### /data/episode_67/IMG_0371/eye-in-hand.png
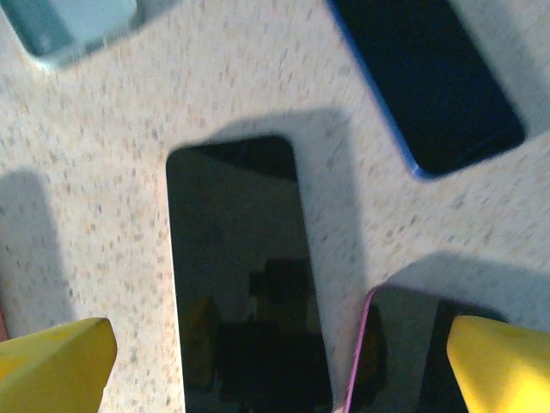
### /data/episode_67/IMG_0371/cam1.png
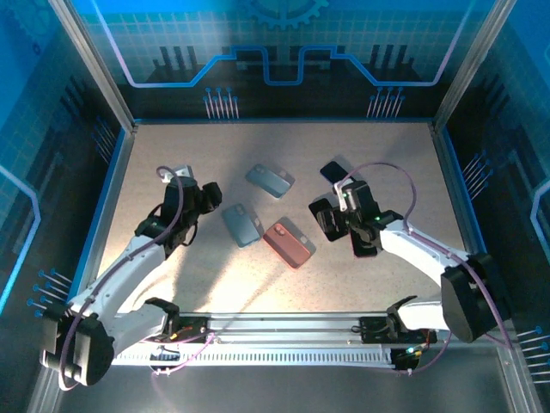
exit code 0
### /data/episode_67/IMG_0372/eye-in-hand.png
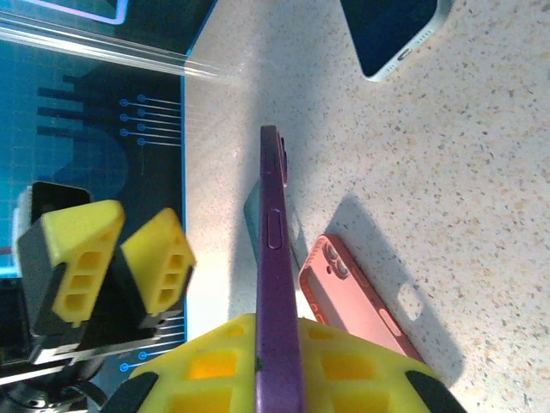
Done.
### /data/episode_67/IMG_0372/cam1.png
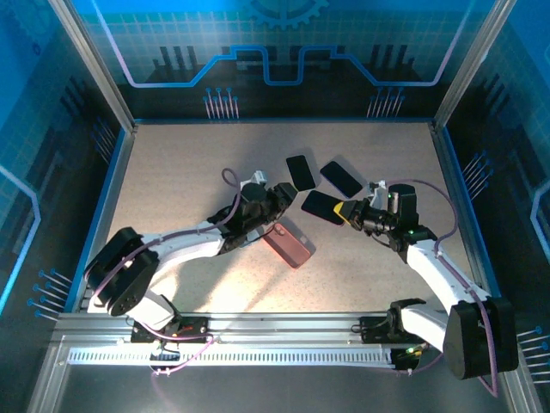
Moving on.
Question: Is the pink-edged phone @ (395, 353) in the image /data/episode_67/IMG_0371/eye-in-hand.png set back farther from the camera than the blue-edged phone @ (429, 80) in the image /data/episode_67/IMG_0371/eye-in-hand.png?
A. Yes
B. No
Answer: B

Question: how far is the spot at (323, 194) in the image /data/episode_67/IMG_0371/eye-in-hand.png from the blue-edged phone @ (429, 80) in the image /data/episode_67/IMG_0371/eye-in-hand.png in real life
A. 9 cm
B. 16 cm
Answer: A

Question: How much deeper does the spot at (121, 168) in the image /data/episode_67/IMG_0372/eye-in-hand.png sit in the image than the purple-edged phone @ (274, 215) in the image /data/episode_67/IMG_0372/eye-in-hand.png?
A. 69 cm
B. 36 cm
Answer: A

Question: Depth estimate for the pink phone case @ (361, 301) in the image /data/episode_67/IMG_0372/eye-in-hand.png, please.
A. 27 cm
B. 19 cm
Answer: A

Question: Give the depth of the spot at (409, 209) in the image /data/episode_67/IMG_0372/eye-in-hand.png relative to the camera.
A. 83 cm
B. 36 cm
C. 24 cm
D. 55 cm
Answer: C

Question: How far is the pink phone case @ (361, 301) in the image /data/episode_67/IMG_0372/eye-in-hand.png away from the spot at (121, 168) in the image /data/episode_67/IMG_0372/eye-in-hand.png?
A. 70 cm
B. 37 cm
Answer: A

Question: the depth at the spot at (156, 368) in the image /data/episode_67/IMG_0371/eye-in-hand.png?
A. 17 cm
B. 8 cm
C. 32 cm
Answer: A

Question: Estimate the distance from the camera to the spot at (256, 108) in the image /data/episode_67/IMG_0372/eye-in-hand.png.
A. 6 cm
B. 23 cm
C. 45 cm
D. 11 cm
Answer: C

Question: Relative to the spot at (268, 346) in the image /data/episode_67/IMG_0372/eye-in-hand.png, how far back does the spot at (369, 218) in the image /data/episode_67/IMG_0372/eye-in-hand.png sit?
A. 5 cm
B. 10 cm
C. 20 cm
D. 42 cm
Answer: C

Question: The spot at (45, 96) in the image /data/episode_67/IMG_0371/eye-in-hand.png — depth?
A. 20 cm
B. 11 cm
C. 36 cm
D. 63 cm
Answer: A

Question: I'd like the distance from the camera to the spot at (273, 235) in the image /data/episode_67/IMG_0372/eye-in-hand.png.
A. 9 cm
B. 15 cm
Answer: A

